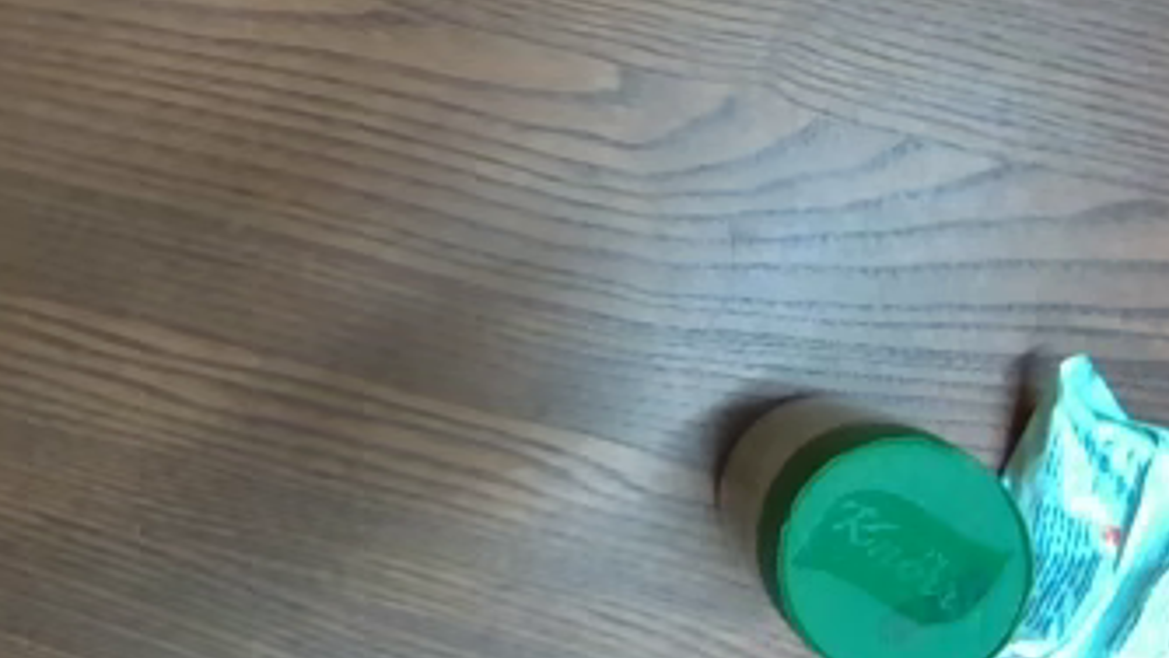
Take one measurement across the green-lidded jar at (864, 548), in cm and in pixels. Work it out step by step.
Real size ≈ 6.3 cm
Edge pixels: (791, 622), (962, 451)
Size in the image = √((962 - 791)² + (622 - 451)²) = 242 px
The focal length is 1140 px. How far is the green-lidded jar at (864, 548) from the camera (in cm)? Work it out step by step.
Depth = focal length × real size / size in the image = 1140 × 6.3 / 242 = 29.7 cm
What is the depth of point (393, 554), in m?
0.378
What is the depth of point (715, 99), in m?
0.381
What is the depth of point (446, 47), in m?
0.385
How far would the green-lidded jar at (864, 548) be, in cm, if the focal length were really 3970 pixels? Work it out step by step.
Depth = focal length × real size / size in the image = 3970 × 6.3 / 242 = 103.4 cm
